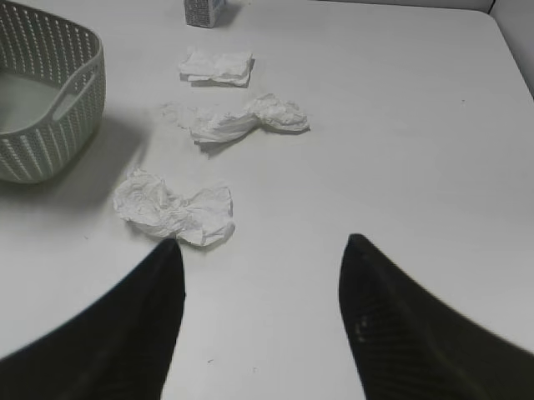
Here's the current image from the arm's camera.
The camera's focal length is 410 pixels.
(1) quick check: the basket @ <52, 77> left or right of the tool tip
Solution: left
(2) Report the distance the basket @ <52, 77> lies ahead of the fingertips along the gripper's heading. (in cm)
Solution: 37.8 cm
